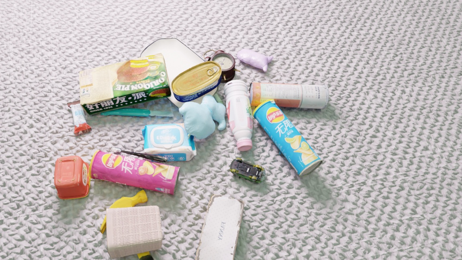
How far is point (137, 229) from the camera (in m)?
0.746
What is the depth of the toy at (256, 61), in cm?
113.2
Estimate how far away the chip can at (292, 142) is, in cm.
95.7
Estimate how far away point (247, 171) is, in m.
0.917
